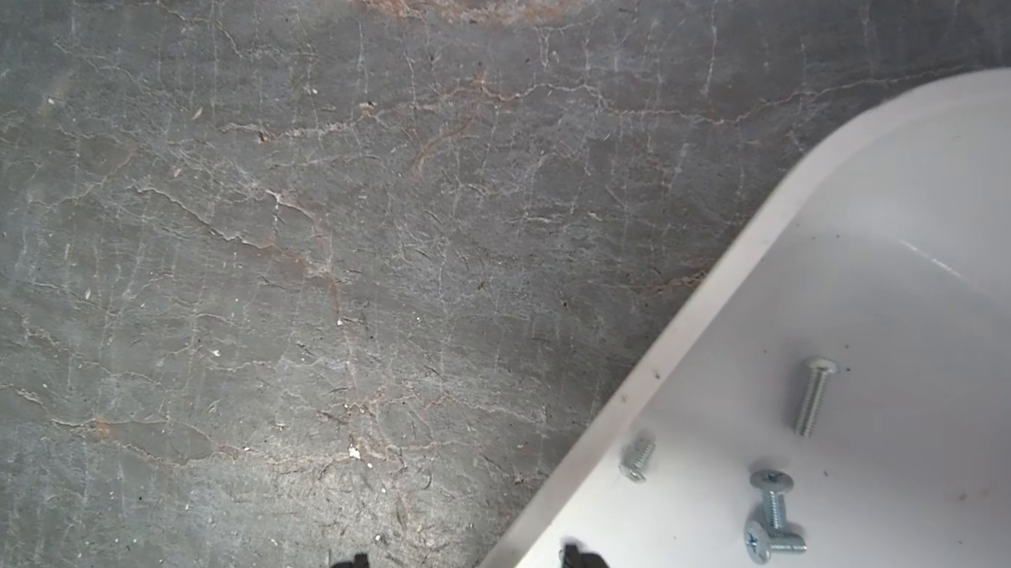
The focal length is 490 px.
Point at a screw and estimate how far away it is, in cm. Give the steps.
Pixel: (819, 365)
Endpoints: (794, 430), (824, 358)
Apparent size = sqrt((824 - 794)^2 + (430 - 358)^2) = 78 px
Physical size ≈ 2.3 cm
Distance from the camera = focal length * physical size / apparent size = 490 * 2.3 / 78 = 14.4 cm
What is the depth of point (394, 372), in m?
0.189
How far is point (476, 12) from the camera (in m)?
0.185
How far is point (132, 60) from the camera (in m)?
0.218
